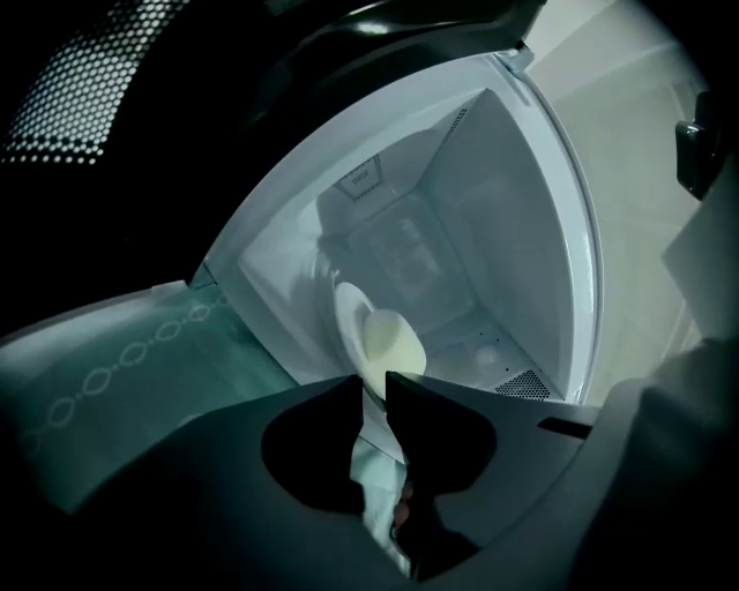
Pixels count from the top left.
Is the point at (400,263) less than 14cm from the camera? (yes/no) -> no
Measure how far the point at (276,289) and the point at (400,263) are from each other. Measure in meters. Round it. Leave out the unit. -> 0.27
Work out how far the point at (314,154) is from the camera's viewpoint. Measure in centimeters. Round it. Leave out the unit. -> 7
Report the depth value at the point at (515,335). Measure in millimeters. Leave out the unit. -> 228
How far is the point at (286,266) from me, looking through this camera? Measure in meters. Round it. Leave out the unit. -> 0.13
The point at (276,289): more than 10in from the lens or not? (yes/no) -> no
